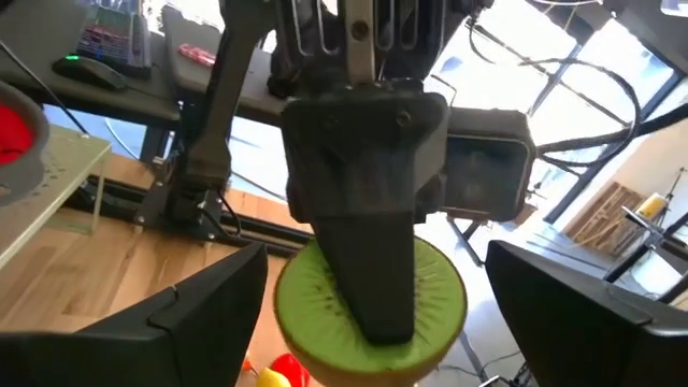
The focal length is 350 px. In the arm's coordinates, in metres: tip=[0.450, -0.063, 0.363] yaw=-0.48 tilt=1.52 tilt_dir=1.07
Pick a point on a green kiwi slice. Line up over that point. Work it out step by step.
Green kiwi slice: pixel (318, 327)
Spot straight below the gripper: (384, 252)
Gap right in the image ~ -0.014 m
Gap up in the image ~ -0.024 m
Image right, in the arm's axes = (cos(yaw), sin(yaw)) = (cos(-0.48), sin(-0.48)) = (0.887, -0.462)
Image up, in the arm's axes = (-sin(yaw), cos(yaw)) = (0.462, 0.887)
Move = gap right * image right + gap up * image up = -0.014 * (0.887, -0.462) + (-0.024) * (0.462, 0.887) = (-0.024, -0.015) m
Target = tip + move = (0.450, -0.063) + (-0.024, -0.015) = (0.426, -0.078) m
Length of the move = sqrt((-0.024)**2 + (-0.015)**2) = 0.028 m
Lined up before moving (within 0.02 m)? 0.028 >= 0.02, so no
